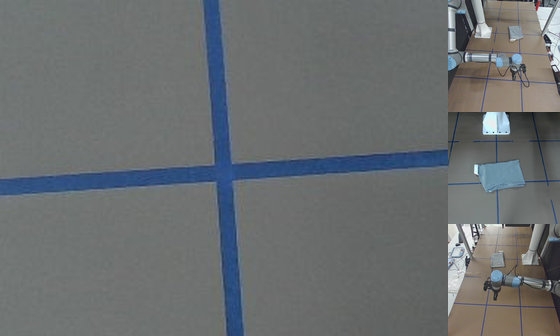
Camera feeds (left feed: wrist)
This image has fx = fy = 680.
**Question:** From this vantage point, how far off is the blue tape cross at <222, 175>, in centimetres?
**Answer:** about 40.8 cm

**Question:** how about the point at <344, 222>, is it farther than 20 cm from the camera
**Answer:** yes

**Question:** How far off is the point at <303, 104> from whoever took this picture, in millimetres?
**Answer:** about 413 mm

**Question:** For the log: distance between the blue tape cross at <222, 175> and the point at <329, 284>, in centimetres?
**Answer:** about 9.1 cm

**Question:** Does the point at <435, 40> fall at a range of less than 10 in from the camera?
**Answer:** no

